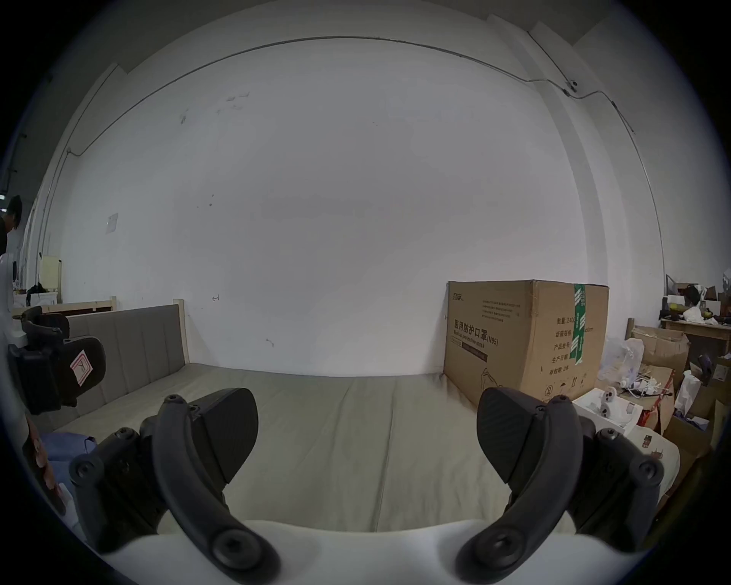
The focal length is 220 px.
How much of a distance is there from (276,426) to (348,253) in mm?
812

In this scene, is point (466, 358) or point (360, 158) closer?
point (466, 358)

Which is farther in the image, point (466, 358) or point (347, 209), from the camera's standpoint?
point (347, 209)

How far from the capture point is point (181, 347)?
94.4 centimetres

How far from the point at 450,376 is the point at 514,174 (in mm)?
1331

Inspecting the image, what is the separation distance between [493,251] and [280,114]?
5.108 feet

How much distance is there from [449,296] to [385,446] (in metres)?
0.806

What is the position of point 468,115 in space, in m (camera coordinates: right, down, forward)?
(0.709, -1.212, 1.040)

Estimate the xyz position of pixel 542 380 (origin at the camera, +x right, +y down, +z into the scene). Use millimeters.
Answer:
(560, 276, 495)

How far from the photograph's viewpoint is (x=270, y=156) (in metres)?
1.008

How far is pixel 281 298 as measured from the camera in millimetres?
1039

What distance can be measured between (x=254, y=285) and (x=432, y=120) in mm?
1444

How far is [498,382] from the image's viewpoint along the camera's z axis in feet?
1.983

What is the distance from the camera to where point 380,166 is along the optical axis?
1.042 metres

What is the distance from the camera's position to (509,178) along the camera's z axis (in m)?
1.063

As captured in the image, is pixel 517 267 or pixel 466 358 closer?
pixel 466 358

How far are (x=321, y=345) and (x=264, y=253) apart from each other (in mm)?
557

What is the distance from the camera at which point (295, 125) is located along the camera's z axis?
1.007 metres

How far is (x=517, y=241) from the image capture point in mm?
1077

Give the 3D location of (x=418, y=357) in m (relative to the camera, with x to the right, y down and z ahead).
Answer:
(0.280, 0.338, 1.085)

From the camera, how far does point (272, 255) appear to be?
103.1 cm
